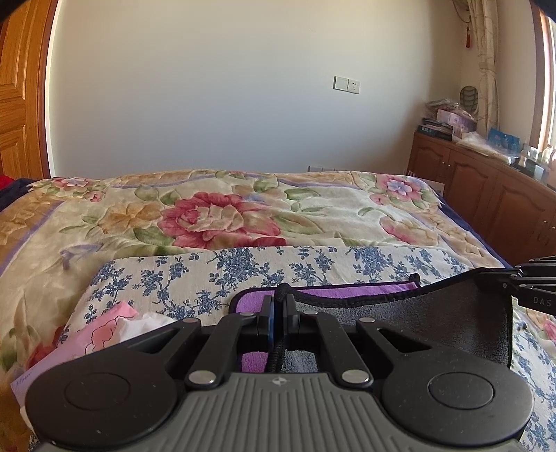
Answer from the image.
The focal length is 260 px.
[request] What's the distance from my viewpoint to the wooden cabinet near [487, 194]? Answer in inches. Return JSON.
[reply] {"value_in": 41.7}
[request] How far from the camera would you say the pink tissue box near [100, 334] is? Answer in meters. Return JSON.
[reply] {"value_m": 0.168}
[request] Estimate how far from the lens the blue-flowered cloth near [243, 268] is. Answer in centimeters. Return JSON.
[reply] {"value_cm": 39.2}
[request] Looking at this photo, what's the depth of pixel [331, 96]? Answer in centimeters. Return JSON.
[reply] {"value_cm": 147.1}
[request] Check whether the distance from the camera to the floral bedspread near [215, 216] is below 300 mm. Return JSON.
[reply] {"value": false}
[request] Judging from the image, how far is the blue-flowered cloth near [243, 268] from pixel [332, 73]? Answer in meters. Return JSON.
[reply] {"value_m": 1.489}
